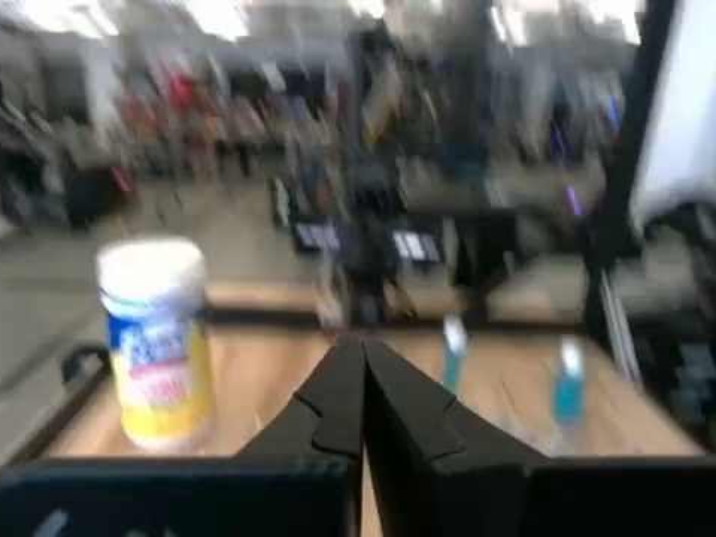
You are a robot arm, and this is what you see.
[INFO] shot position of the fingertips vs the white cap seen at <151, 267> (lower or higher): lower
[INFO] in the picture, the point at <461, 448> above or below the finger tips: below
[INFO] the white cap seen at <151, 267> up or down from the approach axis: down
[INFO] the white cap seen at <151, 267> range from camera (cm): 45.4
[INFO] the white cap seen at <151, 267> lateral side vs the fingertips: left
